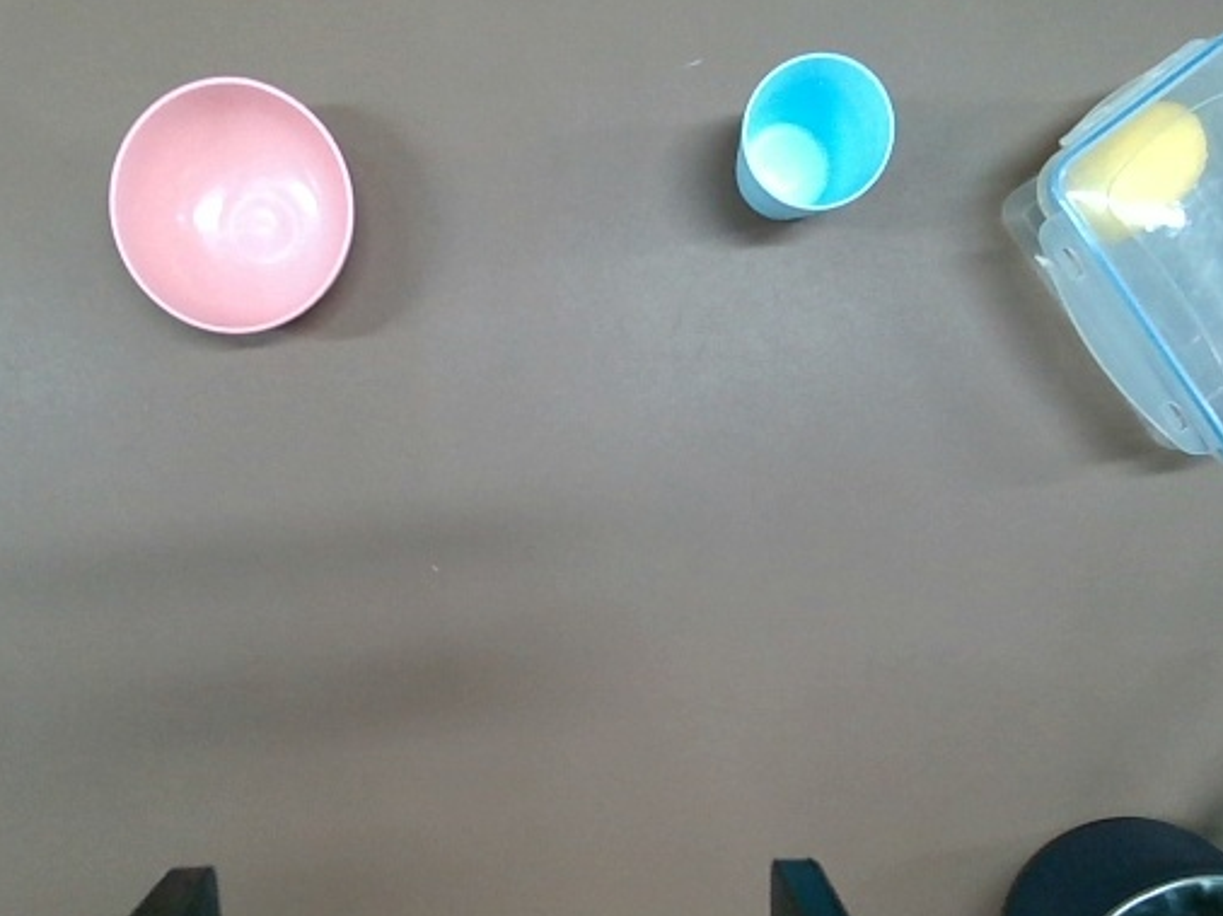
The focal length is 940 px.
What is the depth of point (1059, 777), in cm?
59.0
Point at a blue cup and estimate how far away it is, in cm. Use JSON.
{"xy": [815, 141], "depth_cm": 53.6}
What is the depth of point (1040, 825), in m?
0.595
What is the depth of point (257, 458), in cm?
57.6
